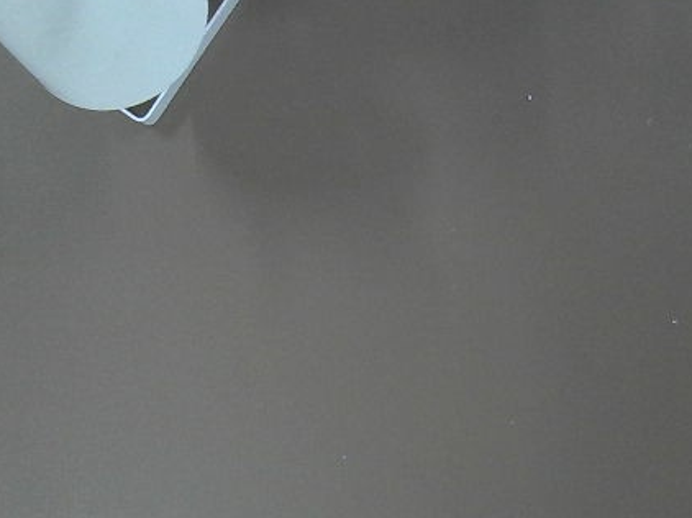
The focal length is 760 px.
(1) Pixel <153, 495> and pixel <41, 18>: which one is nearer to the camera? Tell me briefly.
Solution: Pixel <41, 18> is nearer.
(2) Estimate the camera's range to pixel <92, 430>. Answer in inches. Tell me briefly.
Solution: 15.4 inches from the camera.
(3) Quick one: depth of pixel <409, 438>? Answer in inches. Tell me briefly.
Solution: About 15.2 inches from the camera.
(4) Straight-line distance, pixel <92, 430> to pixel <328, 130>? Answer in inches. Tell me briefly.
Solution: 7.7 inches or so.
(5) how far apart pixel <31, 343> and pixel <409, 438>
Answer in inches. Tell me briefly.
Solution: Straight line: 7.8 inches.
